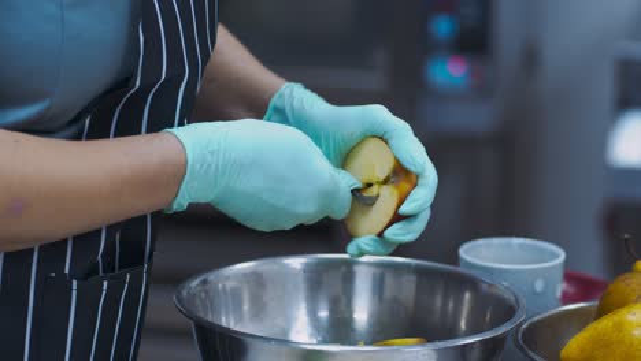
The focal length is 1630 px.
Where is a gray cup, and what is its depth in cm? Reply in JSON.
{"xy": [519, 268], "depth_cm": 138.6}
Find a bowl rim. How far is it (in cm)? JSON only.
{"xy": [352, 349], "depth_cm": 115.5}
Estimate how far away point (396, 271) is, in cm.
135.8
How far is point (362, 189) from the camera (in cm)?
135.8
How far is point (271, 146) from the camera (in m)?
1.312
